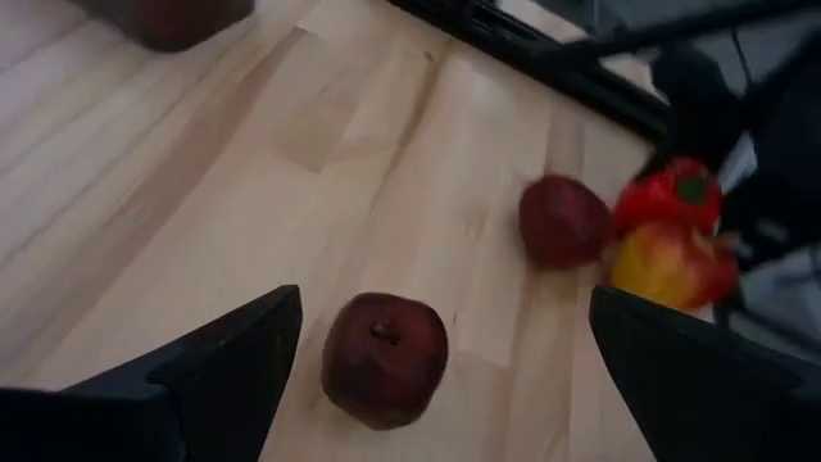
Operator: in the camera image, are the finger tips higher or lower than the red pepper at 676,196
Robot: lower
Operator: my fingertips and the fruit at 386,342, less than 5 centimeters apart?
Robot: no
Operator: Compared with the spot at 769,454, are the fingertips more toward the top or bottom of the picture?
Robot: top
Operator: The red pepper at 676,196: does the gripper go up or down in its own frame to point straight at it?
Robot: down
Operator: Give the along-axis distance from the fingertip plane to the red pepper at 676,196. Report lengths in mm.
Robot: 215 millimeters
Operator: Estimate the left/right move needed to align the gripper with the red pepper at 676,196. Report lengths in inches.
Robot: right by 7.6 inches
